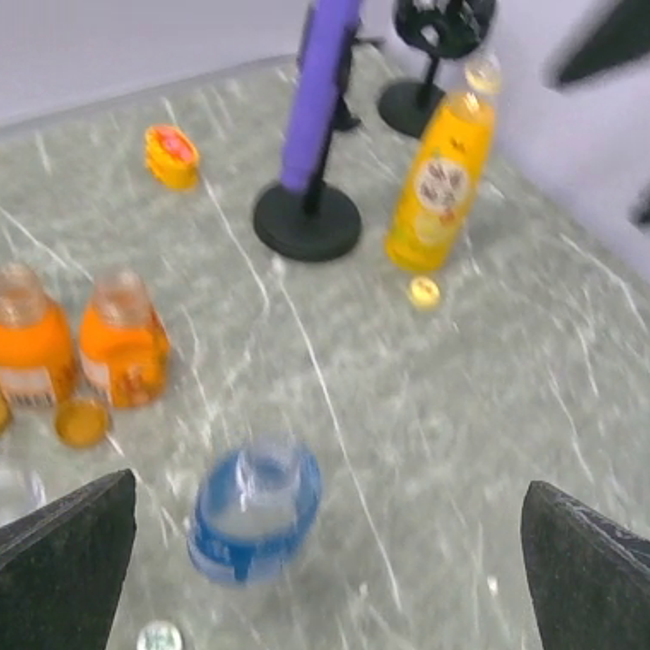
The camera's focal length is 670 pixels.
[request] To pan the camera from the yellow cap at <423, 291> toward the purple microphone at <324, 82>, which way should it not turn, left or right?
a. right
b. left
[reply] a
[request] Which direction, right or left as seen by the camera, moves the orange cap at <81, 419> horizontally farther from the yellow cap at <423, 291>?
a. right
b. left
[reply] b
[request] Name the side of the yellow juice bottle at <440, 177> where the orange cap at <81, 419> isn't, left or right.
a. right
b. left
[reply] a
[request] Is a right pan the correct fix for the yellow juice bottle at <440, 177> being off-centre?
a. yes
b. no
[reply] a
